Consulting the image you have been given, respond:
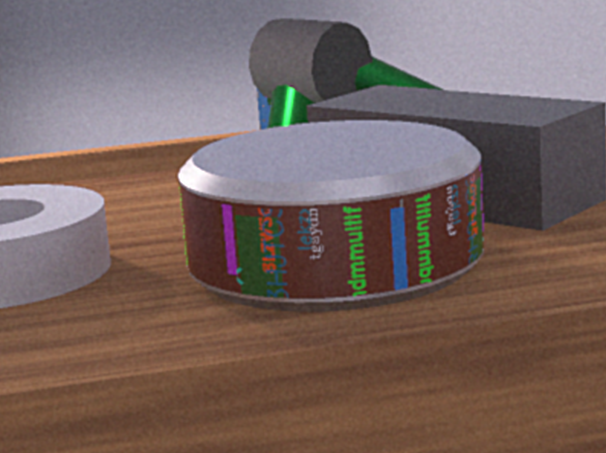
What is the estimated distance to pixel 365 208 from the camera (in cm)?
34.2

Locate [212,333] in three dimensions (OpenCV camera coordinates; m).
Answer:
(-0.023, 0.027, 0.344)

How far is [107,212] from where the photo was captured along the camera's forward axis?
0.469 meters

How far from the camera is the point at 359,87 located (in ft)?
3.259

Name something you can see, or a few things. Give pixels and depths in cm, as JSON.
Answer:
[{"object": "can", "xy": [333, 214], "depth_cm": 34.2}]

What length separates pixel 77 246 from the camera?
38.6cm

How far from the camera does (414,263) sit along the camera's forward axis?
35.1 centimetres

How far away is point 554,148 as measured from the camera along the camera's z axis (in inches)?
16.13

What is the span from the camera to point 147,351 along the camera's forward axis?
13.18 inches

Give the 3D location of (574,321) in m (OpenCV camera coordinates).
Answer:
(0.069, 0.024, 0.341)

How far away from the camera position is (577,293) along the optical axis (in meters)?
0.353
